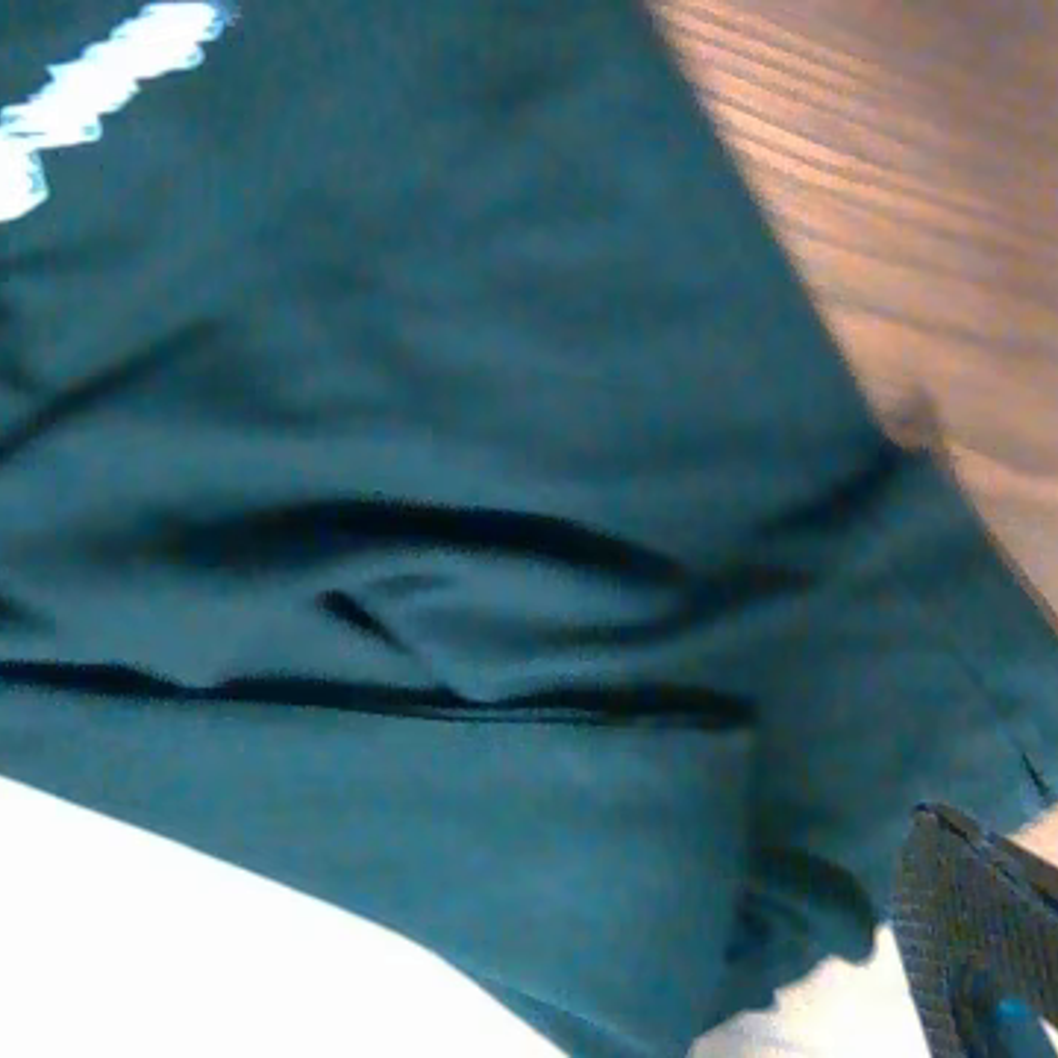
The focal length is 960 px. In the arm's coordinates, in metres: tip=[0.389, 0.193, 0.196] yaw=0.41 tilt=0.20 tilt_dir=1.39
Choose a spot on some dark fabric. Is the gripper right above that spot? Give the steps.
Dark fabric: at (310, 495)
Spot straight below the gripper: (354, 463)
Offset right in the image ≈ -0.014 m
Offset up in the image ≈ -0.009 m
Image right, in the arm's axes = (cos(yaw), sin(yaw)) = (cos(0.41), sin(0.41)) = (0.917, 0.399)
Image up, in the arm's axes = (-sin(yaw), cos(yaw)) = (-0.399, 0.917)
Move = offset right · image right + offset up · image up = -0.014 · (0.917, 0.399) + (-0.009) · (-0.399, 0.917) = (-0.009, -0.014) m
Target = tip + move = (0.389, 0.193) + (-0.009, -0.014) = (0.380, 0.179) m
Distance to move = √((-0.009)² + (-0.014)²) = 0.017 m
Lined up (within 0.02 m)? 0.017 < 0.02, so yes
